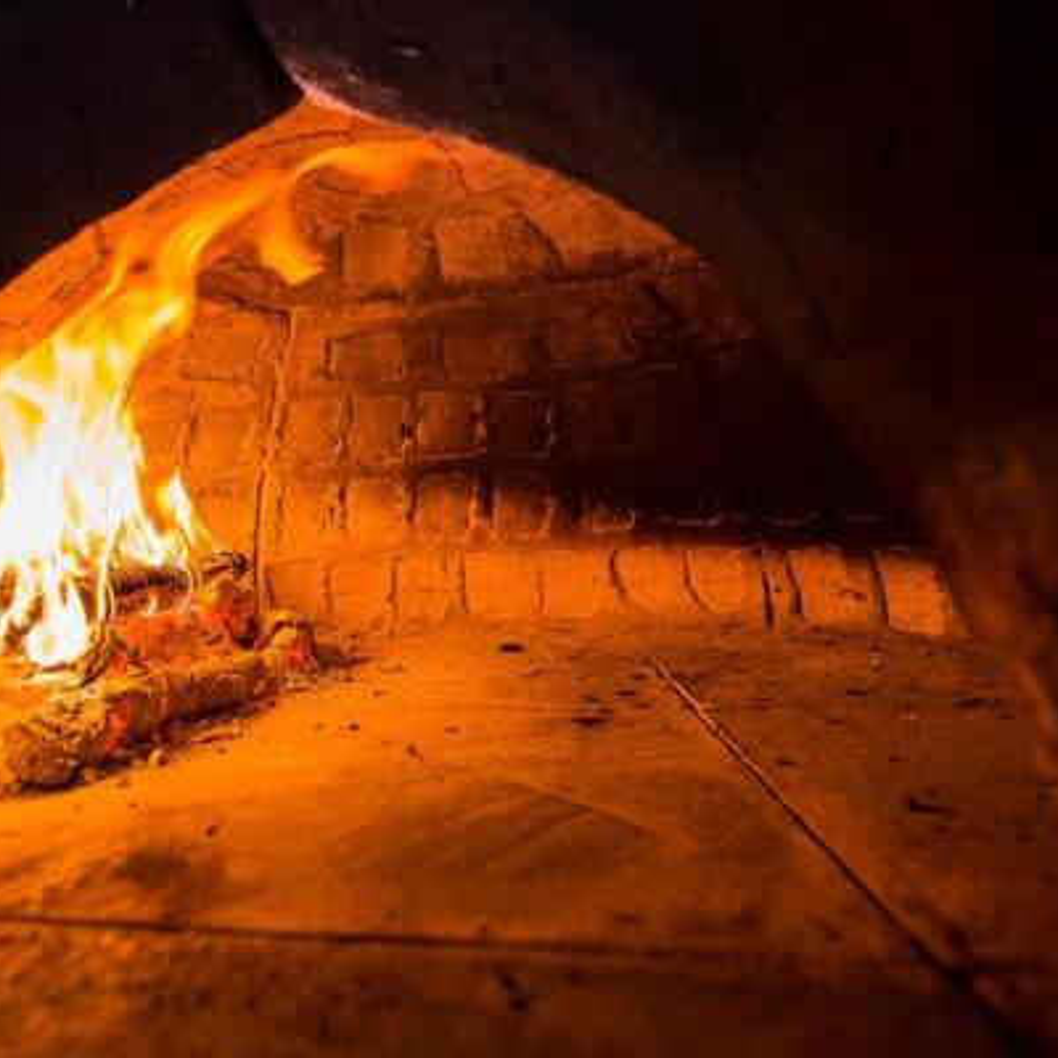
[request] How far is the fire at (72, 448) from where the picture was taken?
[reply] 115.4 centimetres.
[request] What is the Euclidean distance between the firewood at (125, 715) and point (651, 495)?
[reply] 85.1 centimetres.
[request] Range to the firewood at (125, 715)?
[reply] 98.3 centimetres.
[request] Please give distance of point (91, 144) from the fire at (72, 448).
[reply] 54.4 centimetres.
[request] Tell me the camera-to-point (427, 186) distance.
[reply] 162.2 centimetres.
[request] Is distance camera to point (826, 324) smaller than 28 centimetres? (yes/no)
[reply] No.
